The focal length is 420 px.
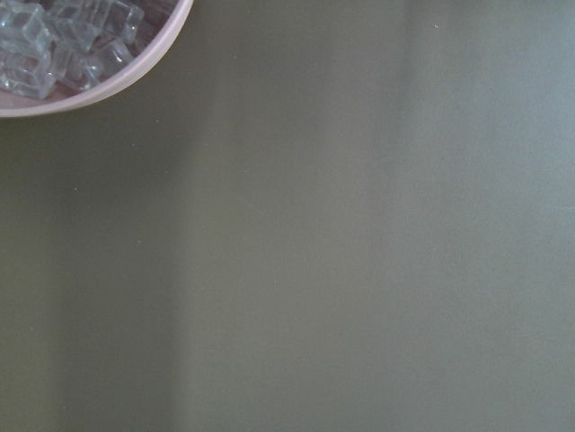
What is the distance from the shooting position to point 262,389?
1.049 ft

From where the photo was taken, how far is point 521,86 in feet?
1.023

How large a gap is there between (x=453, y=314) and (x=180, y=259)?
0.214 metres

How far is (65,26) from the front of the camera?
23.1 centimetres

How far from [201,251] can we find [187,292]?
0.033 m

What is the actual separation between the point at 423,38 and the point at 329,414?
11.56 inches

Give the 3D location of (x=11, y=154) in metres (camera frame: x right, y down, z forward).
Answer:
(-0.195, -0.042, 0.290)

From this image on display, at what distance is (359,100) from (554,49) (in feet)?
0.504

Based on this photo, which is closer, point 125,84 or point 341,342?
point 125,84

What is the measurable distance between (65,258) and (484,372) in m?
0.333

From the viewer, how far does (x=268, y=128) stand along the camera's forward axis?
0.302 metres

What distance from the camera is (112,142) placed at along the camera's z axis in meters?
0.295

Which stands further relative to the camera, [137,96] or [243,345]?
[243,345]

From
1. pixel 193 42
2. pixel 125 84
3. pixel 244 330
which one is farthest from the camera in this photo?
pixel 244 330

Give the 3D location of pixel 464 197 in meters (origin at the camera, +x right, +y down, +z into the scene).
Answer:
(0.134, -0.013, 0.317)

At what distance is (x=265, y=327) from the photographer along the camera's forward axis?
1.035 ft

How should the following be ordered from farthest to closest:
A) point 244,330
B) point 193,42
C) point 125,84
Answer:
1. point 244,330
2. point 193,42
3. point 125,84

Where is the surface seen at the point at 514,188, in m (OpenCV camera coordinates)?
(0.173, -0.020, 0.319)

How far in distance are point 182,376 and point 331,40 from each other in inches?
10.69

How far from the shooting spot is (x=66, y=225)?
11.72 inches

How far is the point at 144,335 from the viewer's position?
309 mm

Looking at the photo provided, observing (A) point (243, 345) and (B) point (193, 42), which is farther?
(A) point (243, 345)

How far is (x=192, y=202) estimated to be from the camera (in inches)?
11.91
